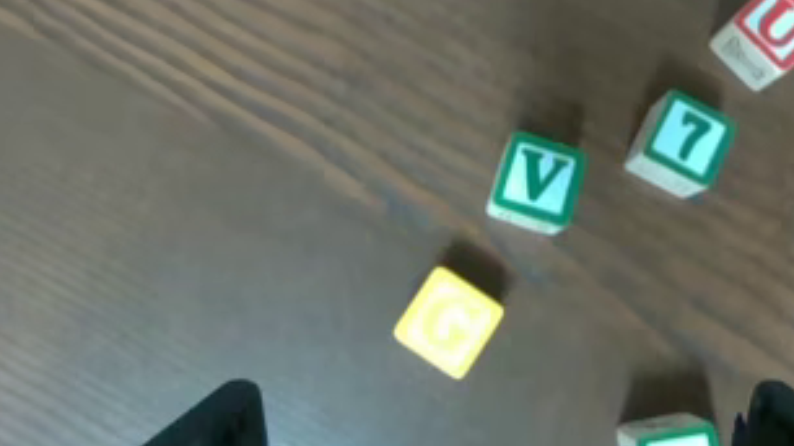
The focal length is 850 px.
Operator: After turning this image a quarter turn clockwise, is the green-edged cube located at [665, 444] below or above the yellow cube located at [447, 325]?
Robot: below
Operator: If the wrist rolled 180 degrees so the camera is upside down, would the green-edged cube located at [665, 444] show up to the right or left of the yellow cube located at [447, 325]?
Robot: left
